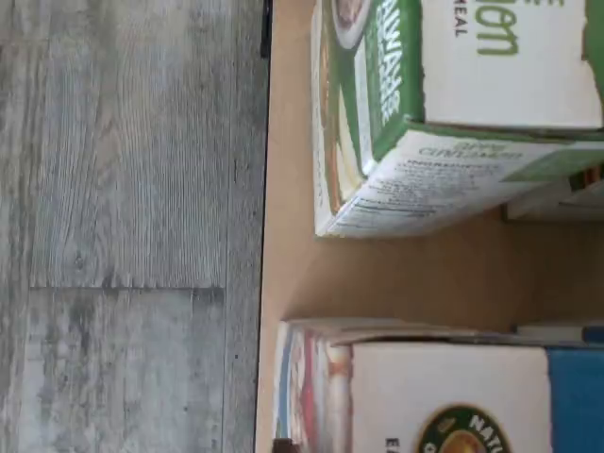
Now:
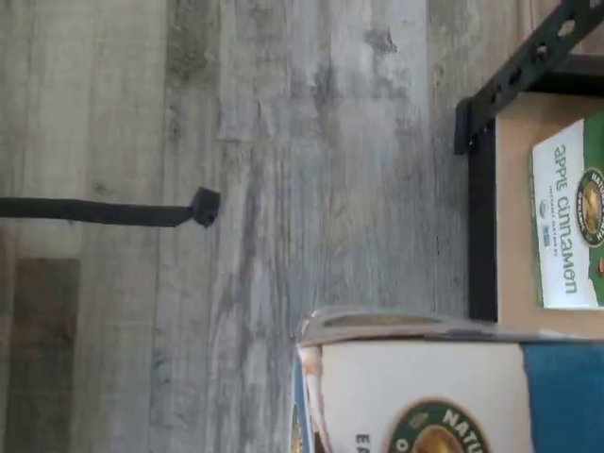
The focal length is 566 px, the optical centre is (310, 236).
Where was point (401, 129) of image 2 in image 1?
[196, 25]
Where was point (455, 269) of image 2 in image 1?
[256, 200]
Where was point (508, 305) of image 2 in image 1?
[274, 230]
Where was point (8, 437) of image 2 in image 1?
out of view
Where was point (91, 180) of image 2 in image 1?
out of view
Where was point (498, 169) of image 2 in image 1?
[271, 52]
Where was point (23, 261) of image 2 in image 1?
out of view
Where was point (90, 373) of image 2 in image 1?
out of view
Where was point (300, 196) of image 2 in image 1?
[58, 107]
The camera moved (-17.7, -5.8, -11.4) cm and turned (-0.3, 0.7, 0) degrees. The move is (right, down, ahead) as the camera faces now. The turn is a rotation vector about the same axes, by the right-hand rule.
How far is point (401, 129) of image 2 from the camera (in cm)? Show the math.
Same point in image 1: (196, 25)
Lens distortion: small
Without the rotation = (196, 25) rotated by (0.3, -0.7, 0) degrees = (189, 21)
Shift in x = 189 − 401 = -212 px
Pixels from centre = 189 − 310 = -121 px
Depth = (focal length × move right − pixels from centre × move ahead) / shift = (566 × (-17.7) − (-121) × (-11.4)) / (-212) = (-10018.2 − 1379.4) / (-212) = -11397.6 / (-212) = 53.8 cm
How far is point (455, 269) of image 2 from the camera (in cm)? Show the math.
Same point in image 1: (256, 200)
Lens distortion: small
Without the rotation = (256, 200) rotated by (0.3, -0.7, 0) degrees = (249, 197)
Shift in x = 249 − 455 = -206 px
Pixels from centre = 249 − 310 = -61 px
Depth = (focal length × move right − pixels from centre × move ahead) / shift = (566 × (-17.7) − (-61) × (-11.4)) / (-206) = (-10018.2 − 695.4) / (-206) = -10713.6 / (-206) = 52.0 cm
